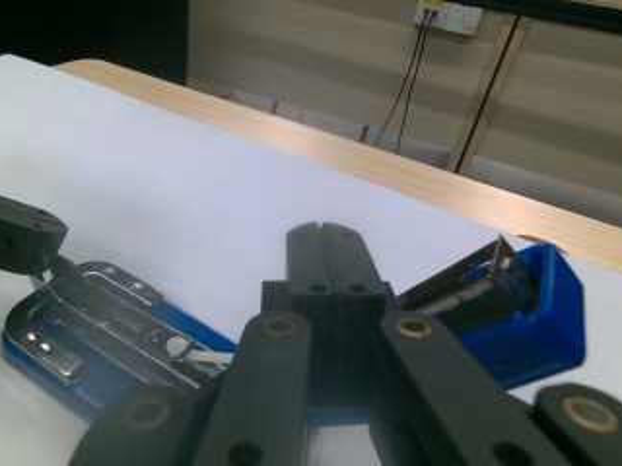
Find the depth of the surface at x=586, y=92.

47.0 in

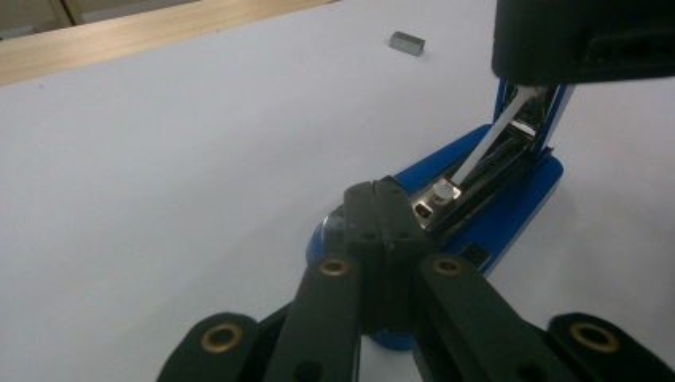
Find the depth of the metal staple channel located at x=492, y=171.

5.6 in

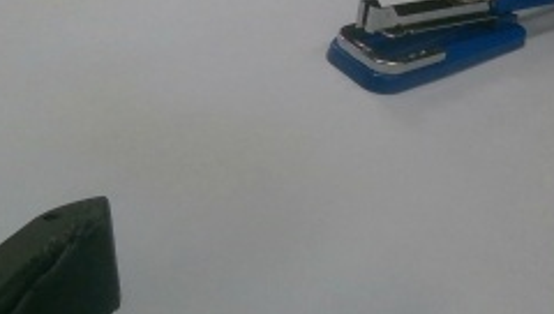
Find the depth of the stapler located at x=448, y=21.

11.7 in

